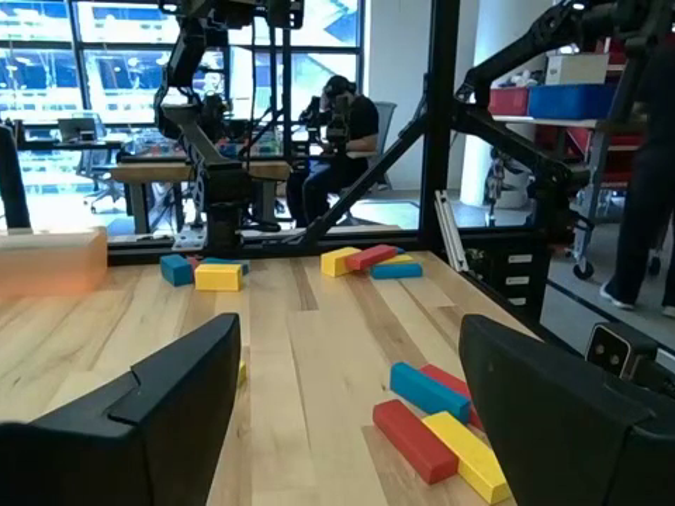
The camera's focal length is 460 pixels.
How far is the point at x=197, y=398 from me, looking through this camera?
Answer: roughly 3.0 inches
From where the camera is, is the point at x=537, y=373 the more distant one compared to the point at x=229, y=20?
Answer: no
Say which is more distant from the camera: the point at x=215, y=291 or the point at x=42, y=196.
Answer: the point at x=42, y=196
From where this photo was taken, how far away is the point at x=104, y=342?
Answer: roughly 18.9 inches
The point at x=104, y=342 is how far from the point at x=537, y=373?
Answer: roughly 19.7 inches
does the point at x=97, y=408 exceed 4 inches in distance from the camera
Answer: no
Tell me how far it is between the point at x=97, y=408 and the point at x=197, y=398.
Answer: roughly 0.7 inches
